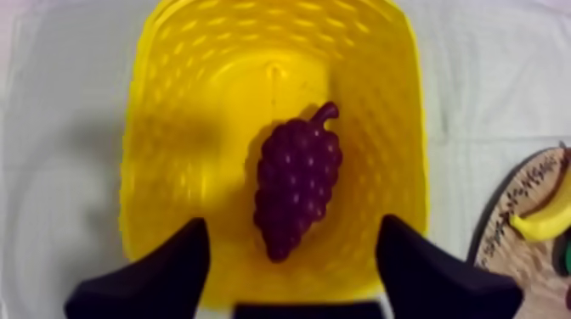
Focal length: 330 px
- Say the depth of point 268,99.
[A] 1138 mm
[B] 2180 mm
[C] 594 mm
[D] 310 mm
- D
- Report the depth value at point 494,195.
[A] 307 mm
[B] 616 mm
[C] 1233 mm
- A
- Which lies at the greater depth: the yellow basket at 170,127 or point 91,40?
[A] the yellow basket at 170,127
[B] point 91,40
- B
